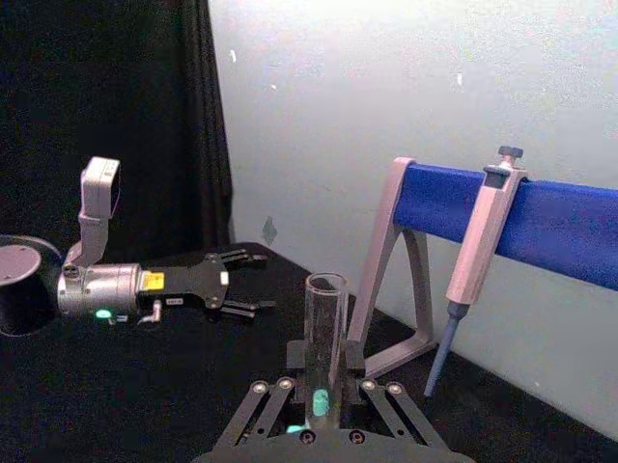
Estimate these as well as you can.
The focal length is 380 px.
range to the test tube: 13.9 cm.
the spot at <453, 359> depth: 51.5 cm.
